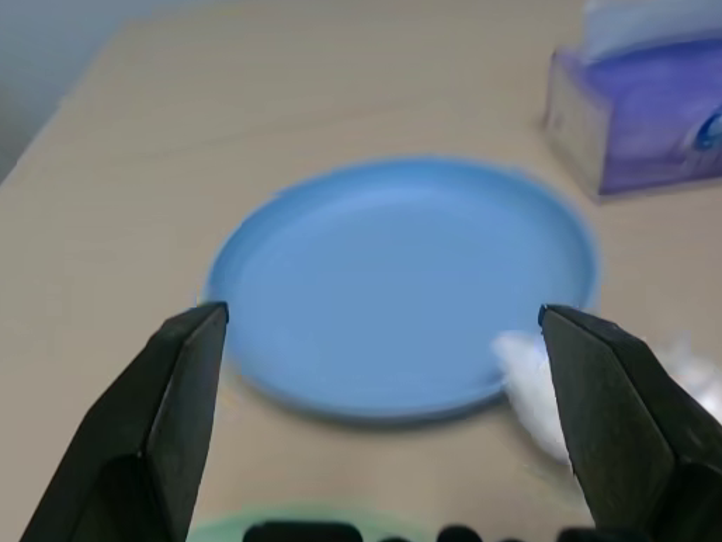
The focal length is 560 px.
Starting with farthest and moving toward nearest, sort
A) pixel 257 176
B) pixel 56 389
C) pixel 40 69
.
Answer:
1. pixel 40 69
2. pixel 257 176
3. pixel 56 389

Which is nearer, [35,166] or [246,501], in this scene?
[246,501]

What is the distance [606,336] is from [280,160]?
1.176 feet

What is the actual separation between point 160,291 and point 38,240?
0.146 metres

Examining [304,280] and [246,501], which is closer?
[246,501]

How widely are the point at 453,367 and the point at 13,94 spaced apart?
1.542 m

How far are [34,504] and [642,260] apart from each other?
30.2 cm

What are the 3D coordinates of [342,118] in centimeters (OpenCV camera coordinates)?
(-1.6, -12.9, 46.8)

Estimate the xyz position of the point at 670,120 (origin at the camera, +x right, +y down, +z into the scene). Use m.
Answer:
(0.160, -0.078, 0.292)

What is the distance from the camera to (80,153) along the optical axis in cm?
51.5

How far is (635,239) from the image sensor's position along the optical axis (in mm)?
293

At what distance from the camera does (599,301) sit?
0.264 meters

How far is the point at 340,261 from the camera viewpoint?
0.310 meters

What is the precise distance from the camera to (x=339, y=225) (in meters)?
0.335

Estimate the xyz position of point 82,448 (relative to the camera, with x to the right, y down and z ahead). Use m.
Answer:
(-0.038, 0.025, 0.074)

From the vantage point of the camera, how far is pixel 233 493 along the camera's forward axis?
0.215 meters

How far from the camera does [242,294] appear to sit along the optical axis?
289 millimetres

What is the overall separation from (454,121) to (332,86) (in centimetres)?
15.5

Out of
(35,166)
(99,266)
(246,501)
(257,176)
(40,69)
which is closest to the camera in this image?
(246,501)

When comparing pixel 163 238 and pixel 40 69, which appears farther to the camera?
pixel 40 69

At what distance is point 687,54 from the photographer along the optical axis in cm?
30.8

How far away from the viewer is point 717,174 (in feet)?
1.032

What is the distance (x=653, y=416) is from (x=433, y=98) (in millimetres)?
421
